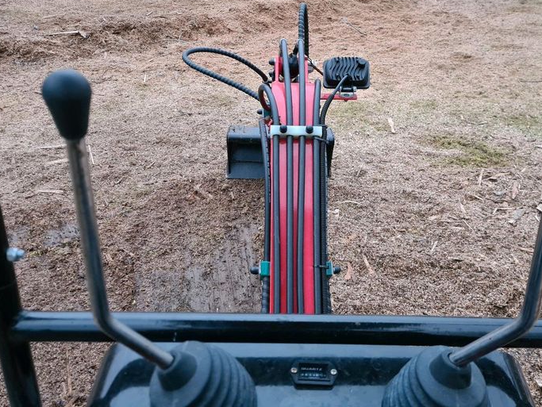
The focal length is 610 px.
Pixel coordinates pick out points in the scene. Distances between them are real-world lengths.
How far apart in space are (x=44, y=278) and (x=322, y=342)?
197 centimetres

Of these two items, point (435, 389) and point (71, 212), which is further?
point (71, 212)

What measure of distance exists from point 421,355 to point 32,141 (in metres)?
3.52

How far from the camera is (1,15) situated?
6021 millimetres

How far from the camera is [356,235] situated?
2973 mm

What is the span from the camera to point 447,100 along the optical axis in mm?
4477

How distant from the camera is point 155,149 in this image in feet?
12.3

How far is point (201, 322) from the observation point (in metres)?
1.00

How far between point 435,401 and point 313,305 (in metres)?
0.95

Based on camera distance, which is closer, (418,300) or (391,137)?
(418,300)

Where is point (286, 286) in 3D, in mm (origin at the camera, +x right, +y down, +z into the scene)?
(44, 237, 1760)

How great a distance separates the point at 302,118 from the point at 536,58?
4.10m

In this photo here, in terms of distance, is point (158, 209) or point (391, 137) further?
point (391, 137)

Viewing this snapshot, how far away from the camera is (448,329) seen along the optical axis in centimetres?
100

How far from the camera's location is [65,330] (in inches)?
39.9

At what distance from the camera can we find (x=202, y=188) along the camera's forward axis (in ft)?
10.9

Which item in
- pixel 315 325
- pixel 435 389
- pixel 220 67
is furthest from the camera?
pixel 220 67

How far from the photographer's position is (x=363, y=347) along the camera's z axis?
99 centimetres

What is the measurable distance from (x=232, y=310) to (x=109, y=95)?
8.42ft

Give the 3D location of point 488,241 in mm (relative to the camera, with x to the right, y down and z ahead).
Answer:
(1052, 184, 2912)

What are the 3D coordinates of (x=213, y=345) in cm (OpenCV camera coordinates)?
(-8, 20, 89)

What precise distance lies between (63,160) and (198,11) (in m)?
3.10

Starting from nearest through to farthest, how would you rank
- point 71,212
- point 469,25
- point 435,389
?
point 435,389
point 71,212
point 469,25
